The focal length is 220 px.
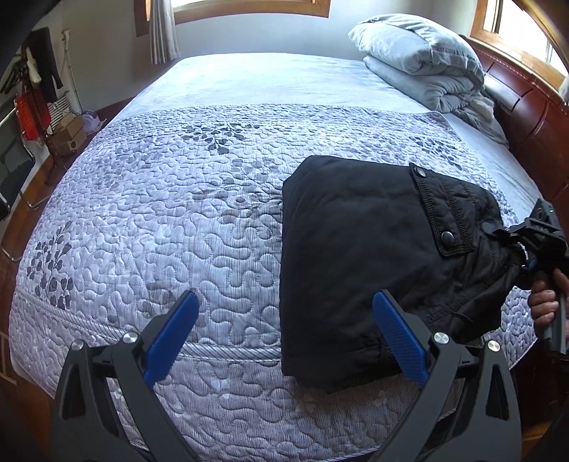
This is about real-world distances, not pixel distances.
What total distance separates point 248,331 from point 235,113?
53.9cm

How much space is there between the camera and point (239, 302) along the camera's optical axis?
0.237m

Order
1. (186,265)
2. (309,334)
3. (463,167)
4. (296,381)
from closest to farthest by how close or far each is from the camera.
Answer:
(309,334) < (296,381) < (186,265) < (463,167)

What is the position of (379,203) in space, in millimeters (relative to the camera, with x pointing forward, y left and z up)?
(194, -92, 30)

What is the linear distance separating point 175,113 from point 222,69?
19.54 inches

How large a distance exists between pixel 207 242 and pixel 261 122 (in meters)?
0.366

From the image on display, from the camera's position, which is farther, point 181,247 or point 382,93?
point 382,93

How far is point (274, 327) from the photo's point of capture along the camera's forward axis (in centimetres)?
22.7

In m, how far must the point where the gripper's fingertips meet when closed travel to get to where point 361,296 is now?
0.066

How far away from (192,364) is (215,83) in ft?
2.915

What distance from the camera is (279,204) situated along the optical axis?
32.6 cm

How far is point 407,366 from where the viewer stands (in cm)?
6.5

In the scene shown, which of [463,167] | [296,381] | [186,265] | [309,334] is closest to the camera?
[309,334]

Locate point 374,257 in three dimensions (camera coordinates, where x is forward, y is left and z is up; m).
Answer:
(0.169, -0.074, -0.019)

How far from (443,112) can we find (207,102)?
1.016 meters

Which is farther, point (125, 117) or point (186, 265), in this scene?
point (125, 117)

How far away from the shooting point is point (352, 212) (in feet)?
0.616

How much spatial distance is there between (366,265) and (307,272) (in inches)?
1.93

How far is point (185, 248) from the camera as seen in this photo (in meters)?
0.268

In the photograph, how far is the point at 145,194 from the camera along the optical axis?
0.322 m

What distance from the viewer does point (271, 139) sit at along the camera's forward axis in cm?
44.0

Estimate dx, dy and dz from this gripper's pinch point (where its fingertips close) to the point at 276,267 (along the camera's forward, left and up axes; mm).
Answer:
(136, 9, -6)

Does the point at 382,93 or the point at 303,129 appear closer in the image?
the point at 303,129

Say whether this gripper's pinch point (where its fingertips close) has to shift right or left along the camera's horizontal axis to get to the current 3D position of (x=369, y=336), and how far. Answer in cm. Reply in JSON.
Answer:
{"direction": "right", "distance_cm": 6.3}

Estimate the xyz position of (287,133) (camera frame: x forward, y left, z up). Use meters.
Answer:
(0.459, -0.007, 0.230)

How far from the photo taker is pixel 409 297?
0.152 meters

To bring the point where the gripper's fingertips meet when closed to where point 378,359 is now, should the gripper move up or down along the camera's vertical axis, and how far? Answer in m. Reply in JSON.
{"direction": "down", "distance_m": 0.057}
